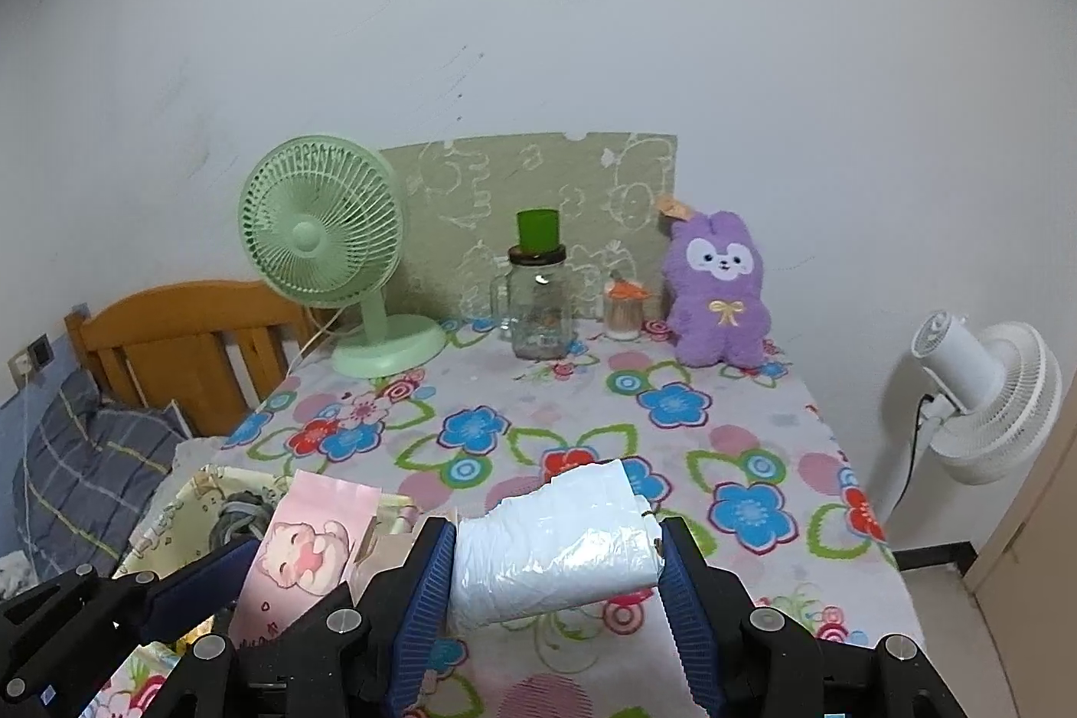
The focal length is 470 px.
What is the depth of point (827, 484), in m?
0.393
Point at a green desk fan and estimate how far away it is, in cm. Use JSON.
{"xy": [328, 252], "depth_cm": 46.0}
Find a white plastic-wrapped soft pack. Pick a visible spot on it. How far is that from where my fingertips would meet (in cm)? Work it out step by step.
Where the fingertips would meet: at (558, 540), depth ≈ 12.9 cm
White plastic-wrapped soft pack: at (558, 546), depth ≈ 11.0 cm
Ahead = object depth - fingertip depth = 11.0 - 12.9 = -1.9 cm
Right of the fingertips ≈ 0.0 cm
Down from the fingertips ≈ -0.4 cm
Total distance = √(ahead² + right² + down²) = √((-1.9)² + 0.0² + (-0.4)²) = 1.9 cm
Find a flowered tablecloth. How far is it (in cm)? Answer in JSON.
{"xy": [750, 498], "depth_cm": 38.8}
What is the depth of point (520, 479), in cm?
42.6
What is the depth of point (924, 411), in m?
0.578
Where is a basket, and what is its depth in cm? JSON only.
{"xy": [198, 491], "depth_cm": 28.3}
